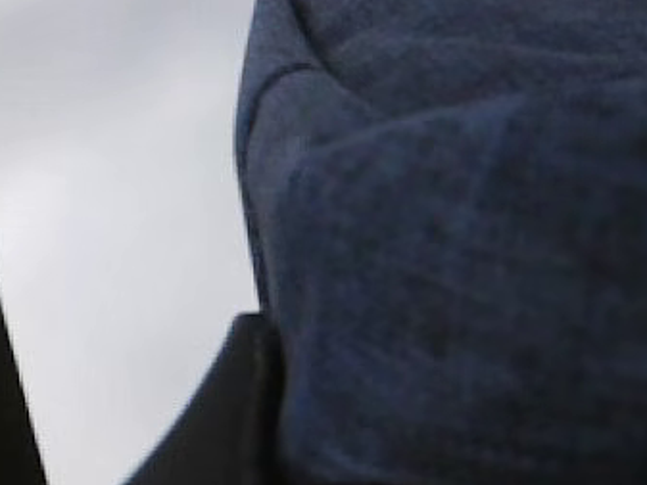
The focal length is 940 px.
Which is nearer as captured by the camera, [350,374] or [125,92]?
[350,374]

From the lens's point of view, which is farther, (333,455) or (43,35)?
(43,35)

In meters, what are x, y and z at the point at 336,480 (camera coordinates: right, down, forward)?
(0.001, 0.020, 0.083)

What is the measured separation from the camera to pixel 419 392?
8.0 centimetres

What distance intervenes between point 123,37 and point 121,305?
9.4 centimetres

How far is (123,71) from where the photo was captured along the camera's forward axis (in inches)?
12.59

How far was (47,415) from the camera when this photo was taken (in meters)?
0.297

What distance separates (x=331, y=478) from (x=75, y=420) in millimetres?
228

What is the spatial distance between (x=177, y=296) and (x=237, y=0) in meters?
0.103

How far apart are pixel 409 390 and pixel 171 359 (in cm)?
22.1

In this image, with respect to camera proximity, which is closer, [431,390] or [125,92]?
[431,390]

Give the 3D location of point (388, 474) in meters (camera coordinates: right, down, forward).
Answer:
(0.005, 0.019, 0.081)

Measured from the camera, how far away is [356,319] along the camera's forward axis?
0.276ft

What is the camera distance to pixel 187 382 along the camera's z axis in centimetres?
29.1

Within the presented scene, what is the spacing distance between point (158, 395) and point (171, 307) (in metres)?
0.027

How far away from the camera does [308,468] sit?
0.280 feet

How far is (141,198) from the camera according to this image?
0.308 meters

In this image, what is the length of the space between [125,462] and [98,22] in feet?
0.491

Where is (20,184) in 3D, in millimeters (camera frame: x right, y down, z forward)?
(-102, -20, 317)

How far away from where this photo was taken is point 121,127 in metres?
0.315

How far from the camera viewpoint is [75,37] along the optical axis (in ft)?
1.072
